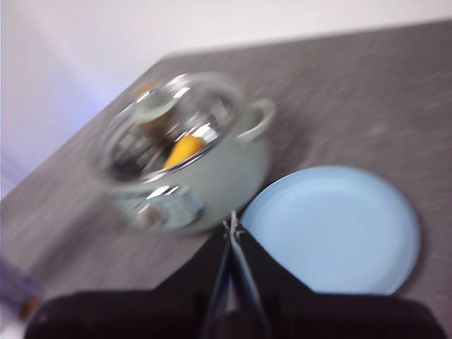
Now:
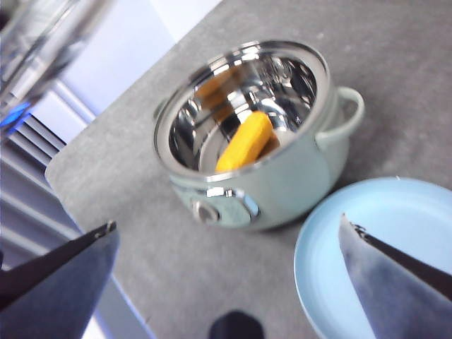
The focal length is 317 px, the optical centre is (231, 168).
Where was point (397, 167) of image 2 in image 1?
[311, 164]
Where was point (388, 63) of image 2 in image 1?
[294, 94]
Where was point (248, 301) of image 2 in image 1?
hidden
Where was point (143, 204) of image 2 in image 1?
[87, 237]
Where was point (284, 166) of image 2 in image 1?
[217, 161]
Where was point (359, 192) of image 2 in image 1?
[283, 185]
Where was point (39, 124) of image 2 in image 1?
out of view
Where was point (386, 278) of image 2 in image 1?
on the gripper
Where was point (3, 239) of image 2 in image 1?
out of view
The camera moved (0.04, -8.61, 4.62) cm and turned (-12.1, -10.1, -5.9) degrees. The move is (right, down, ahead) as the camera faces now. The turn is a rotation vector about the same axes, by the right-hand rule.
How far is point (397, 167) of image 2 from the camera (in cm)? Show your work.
Match in image 1: (311, 164)
Lens distortion: small
With the camera's turn undone = (311, 164) rotated by (12.1, 10.1, 5.9) degrees = (380, 105)
Shift in y = 105 − 167 = -62 px
Pixels from centre = 105 − 168 = -63 px
Depth = (focal length × move down − pixels from centre × move ahead) ÷ shift = (317 × (-8.61) − (-63) × 4.62) ÷ (-62) = (-2729.37 − (-291.06)) ÷ (-62) = -2438.31 ÷ (-62) = 39.3 cm
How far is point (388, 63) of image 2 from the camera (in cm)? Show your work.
Match in image 1: (294, 94)
Lens distortion: small
With the camera's turn undone = (294, 94) rotated by (12.1, 10.1, 5.9) degrees = (375, 23)
Shift in y = 23 − 63 = -40 px
Pixels from centre = 23 − 168 = -145 px
Depth = (focal length × move down − pixels from centre × move ahead) ÷ shift = (317 × (-8.61) − (-145) × 4.62) ÷ (-40) = (-2729.37 − (-669.9)) ÷ (-40) = -2059.47 ÷ (-40) = 51.5 cm
